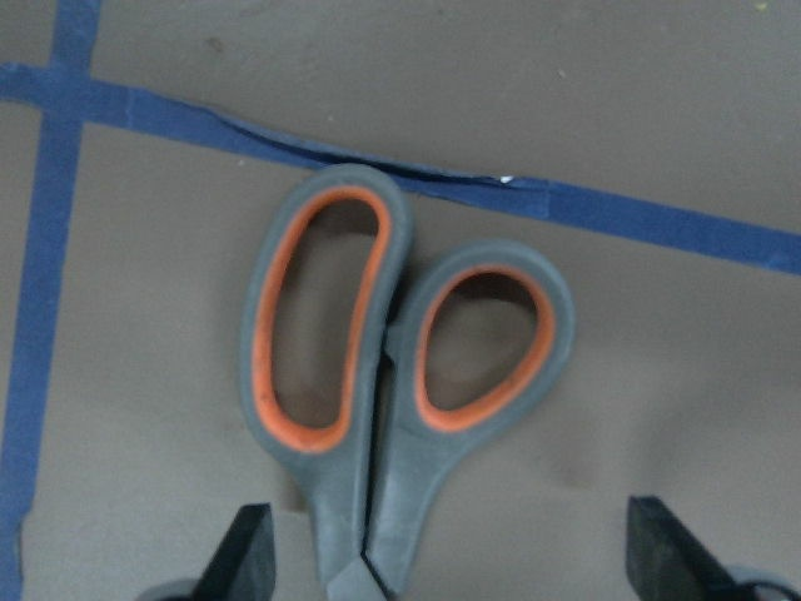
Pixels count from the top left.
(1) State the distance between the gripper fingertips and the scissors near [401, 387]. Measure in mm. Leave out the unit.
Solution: 44
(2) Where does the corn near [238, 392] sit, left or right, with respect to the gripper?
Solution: Not found
